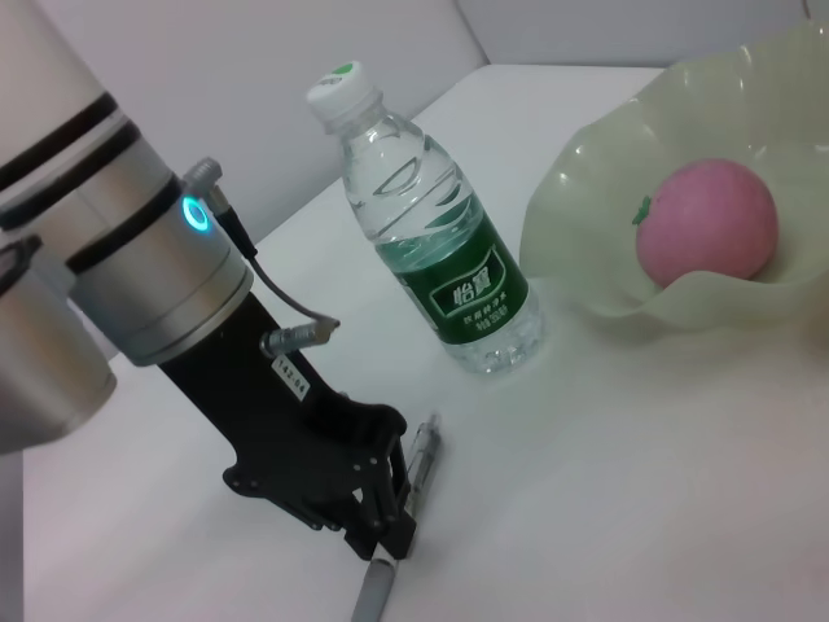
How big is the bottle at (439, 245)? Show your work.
Physical size ≈ 17.9 cm
Opposite edges: (331, 72), (515, 366)
Size in pixels = √((515 − 331)² + (366 − 72)²) = 347 px
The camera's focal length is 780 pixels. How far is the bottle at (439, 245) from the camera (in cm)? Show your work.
Depth = focal length × physical size / size in pixels = 780 × 17.9 / 347 = 40.2 cm
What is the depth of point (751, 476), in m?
0.306
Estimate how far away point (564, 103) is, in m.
0.665
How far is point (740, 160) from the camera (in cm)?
45.0
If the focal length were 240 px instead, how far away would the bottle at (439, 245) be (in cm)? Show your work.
Depth = focal length × physical size / size in pixels = 240 × 17.9 / 347 = 12.4 cm
